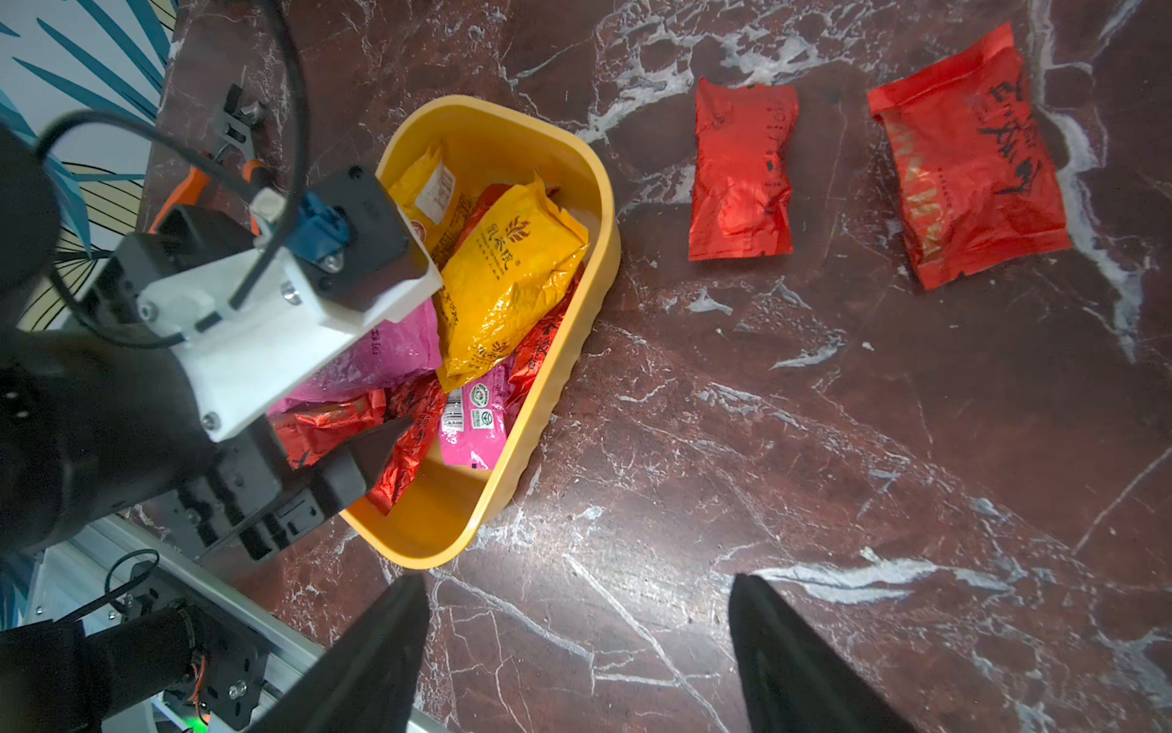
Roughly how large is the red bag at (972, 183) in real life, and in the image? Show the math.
Physical size ≈ 9.1 cm
Edge pixels: (937, 63), (996, 264)
Size in the image = √((996 − 937)² + (264 − 63)²) = 209 px
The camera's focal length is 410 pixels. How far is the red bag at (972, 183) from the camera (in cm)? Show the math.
Distance = focal length × physical size / size in the image = 410 × 9.1 / 209 = 17.9 cm
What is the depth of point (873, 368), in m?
0.218
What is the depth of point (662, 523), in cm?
25.1
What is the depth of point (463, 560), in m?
0.298
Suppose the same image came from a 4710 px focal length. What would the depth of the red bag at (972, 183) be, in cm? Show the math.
Distance = focal length × physical size / size in the image = 4710 × 9.1 / 209 = 205.1 cm
